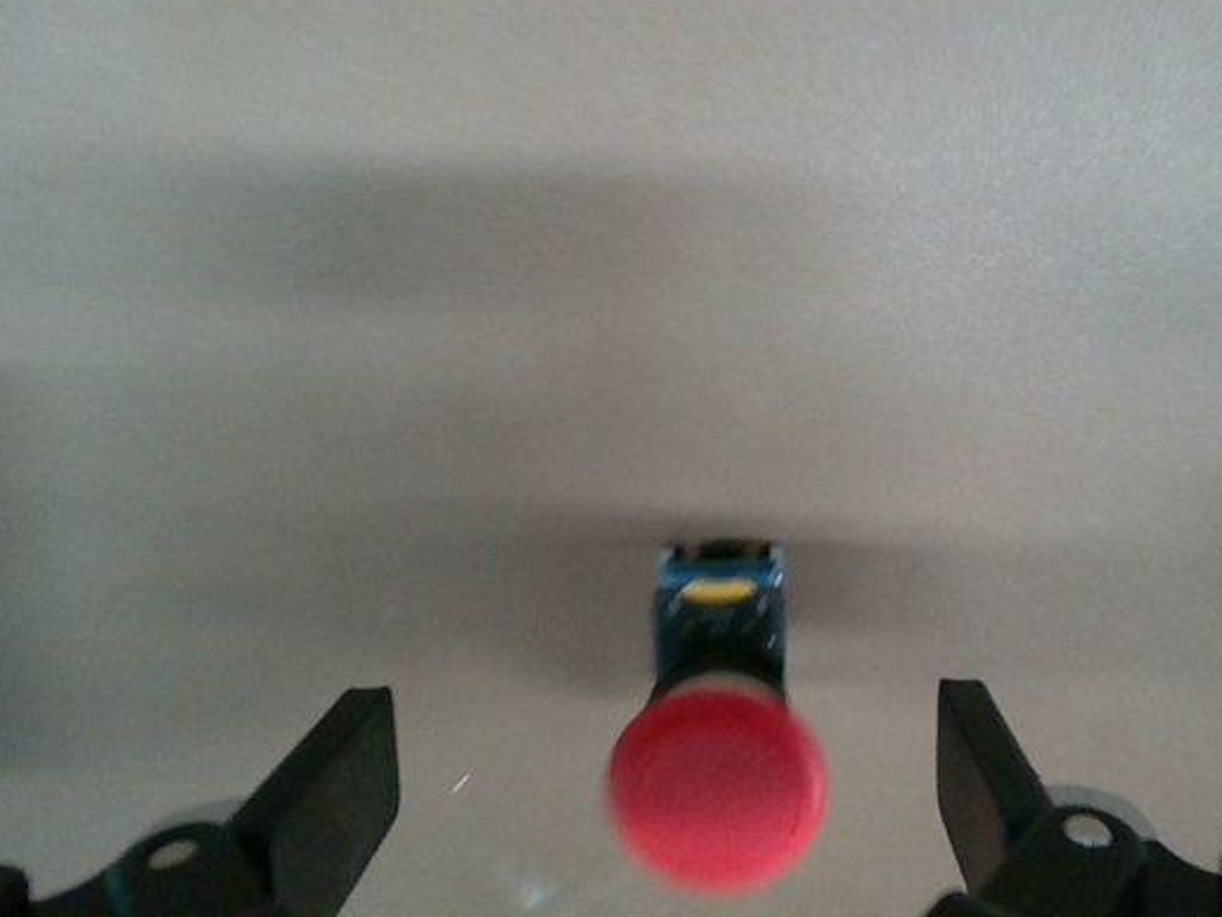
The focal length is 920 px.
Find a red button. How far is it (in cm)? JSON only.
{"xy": [718, 773], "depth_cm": 15.9}
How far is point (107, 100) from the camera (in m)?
0.21
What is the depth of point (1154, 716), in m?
0.24
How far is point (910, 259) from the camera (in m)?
0.22
